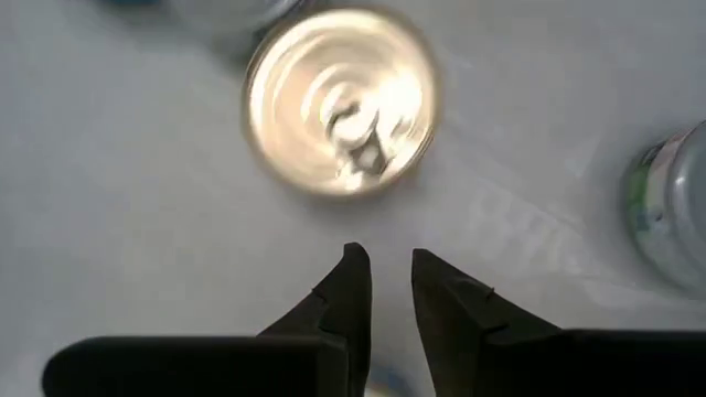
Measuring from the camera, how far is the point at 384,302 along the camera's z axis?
18.6 centimetres

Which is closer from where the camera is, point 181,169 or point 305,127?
point 305,127

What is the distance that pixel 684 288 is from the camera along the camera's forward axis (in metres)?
0.177

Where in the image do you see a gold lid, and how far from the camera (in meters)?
(342, 102), 0.153 meters

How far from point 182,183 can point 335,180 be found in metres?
0.102

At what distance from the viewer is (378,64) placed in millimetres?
153

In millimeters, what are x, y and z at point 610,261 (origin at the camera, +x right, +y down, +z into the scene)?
(129, 31, 181)

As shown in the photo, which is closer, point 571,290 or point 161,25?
point 571,290

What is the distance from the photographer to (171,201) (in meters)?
0.200

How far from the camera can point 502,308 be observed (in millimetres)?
69

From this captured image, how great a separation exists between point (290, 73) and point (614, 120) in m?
0.169

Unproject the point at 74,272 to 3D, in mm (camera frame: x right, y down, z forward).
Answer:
(-158, 40, 199)

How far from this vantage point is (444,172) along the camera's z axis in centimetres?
19.2

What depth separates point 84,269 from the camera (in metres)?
0.199

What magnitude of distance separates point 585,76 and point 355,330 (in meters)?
0.200

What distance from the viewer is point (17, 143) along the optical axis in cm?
21.0

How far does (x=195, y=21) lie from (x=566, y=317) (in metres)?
0.235

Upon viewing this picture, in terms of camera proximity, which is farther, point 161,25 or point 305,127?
point 161,25
